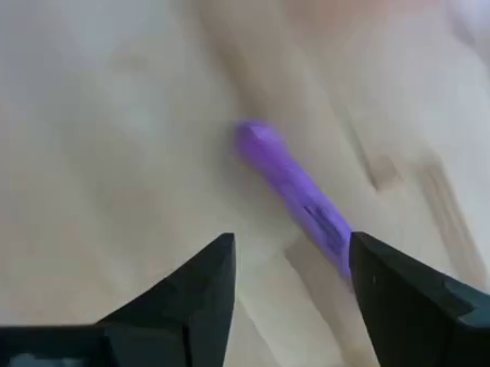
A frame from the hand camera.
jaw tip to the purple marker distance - 7 centimetres.
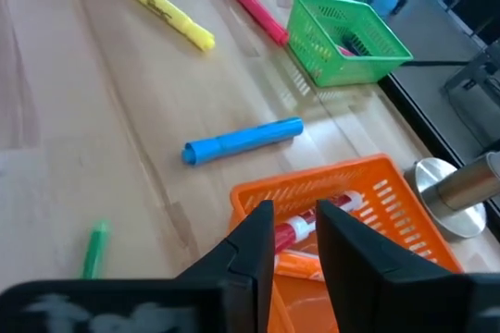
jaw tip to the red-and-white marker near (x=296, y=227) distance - 10 centimetres.
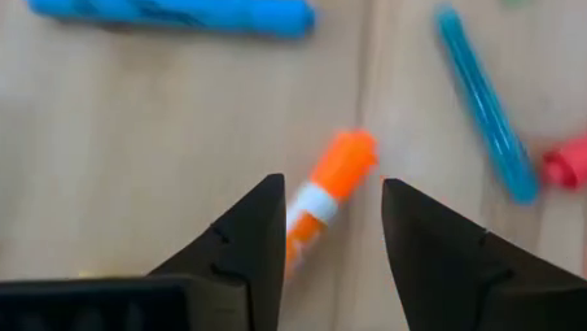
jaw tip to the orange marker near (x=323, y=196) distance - 5 centimetres.
